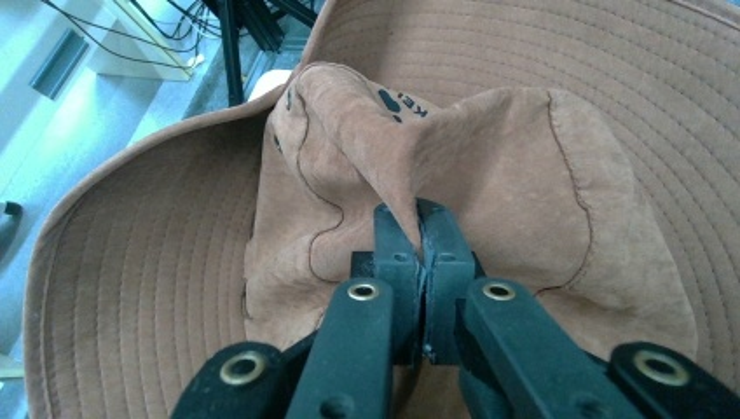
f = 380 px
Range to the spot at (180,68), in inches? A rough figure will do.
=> Somewhere near 59 in.
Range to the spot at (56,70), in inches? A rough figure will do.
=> Somewhere near 44 in.
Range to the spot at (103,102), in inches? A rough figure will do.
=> Somewhere near 64 in.
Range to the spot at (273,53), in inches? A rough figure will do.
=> Somewhere near 58 in.
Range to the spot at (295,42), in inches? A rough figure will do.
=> Somewhere near 58 in.
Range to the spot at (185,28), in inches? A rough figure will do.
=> Somewhere near 62 in.
